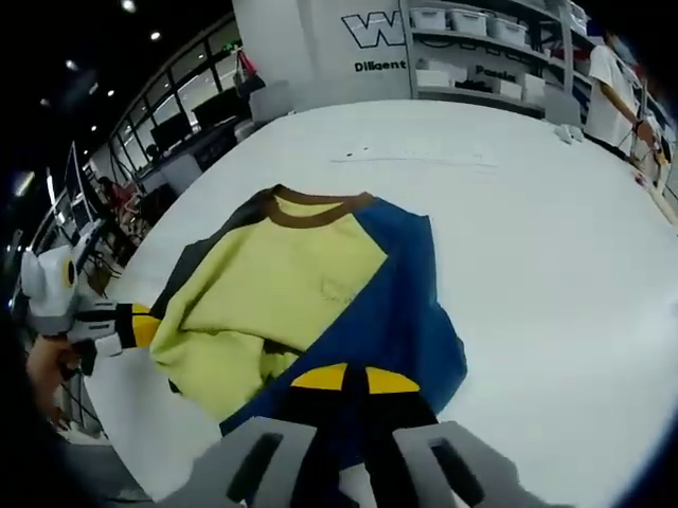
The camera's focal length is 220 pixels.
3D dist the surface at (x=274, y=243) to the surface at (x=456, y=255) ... 18 cm
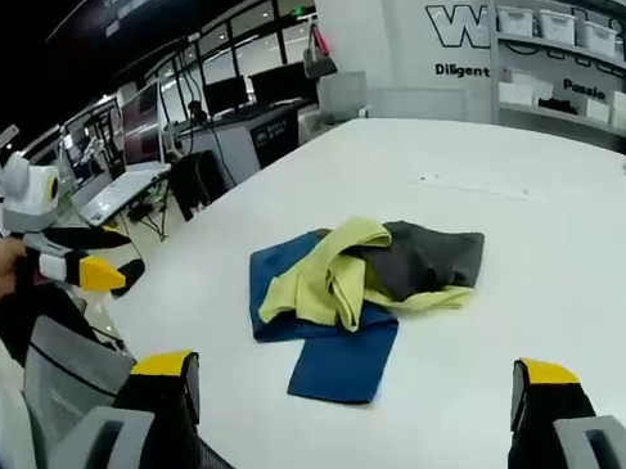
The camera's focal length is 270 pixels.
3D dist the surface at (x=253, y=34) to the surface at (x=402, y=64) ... 255 cm
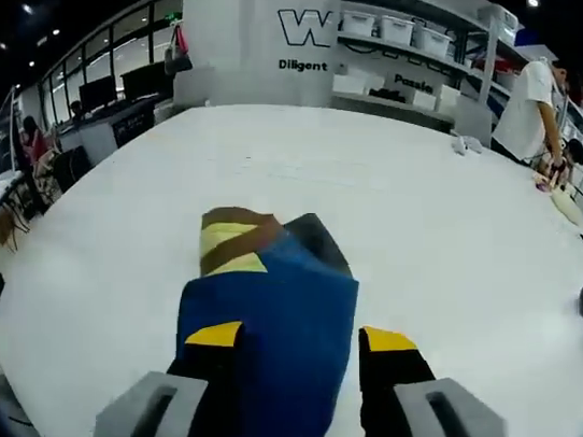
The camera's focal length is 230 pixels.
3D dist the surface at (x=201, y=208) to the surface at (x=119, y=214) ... 16 cm
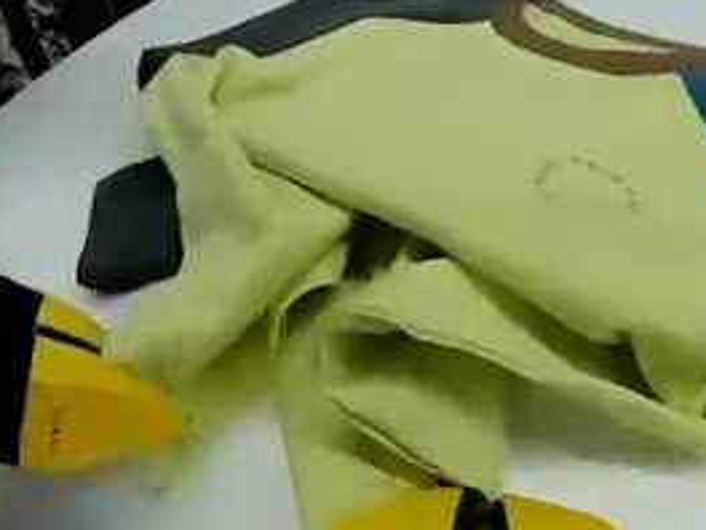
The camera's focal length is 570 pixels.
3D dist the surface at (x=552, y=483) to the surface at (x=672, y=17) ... 28 cm
